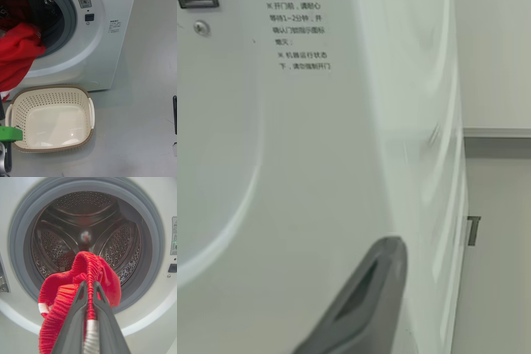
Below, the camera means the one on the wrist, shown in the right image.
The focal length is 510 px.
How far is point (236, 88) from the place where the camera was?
34.2 centimetres

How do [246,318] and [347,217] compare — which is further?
[246,318]

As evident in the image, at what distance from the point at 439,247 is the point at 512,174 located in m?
0.486

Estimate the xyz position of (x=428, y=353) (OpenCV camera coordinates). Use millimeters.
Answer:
(67, 167, 463)

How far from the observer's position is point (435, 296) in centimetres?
50.4

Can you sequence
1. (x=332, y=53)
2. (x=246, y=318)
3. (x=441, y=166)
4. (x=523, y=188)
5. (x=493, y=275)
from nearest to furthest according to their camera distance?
(x=332, y=53)
(x=246, y=318)
(x=441, y=166)
(x=493, y=275)
(x=523, y=188)

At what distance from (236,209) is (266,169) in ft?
0.171

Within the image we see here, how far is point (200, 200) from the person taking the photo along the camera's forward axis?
39.6cm

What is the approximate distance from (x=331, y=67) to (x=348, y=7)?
34 millimetres

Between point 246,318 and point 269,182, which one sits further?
point 246,318

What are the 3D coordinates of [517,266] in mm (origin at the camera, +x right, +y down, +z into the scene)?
(245, 134, 739)

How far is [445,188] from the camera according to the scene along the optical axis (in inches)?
23.77

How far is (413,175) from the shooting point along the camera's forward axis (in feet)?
1.360

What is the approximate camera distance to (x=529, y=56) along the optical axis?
854 millimetres

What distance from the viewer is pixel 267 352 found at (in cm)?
44.9

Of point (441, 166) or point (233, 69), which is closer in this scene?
point (233, 69)

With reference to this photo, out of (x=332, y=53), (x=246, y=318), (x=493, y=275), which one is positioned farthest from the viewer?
(x=493, y=275)

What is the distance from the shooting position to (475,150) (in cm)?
109.0

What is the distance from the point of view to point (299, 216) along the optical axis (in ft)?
1.191

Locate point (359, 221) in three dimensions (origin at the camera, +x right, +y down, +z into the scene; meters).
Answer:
(0.004, 0.030, 0.355)

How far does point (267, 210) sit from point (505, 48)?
24.93 inches

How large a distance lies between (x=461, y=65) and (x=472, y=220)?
0.271 metres
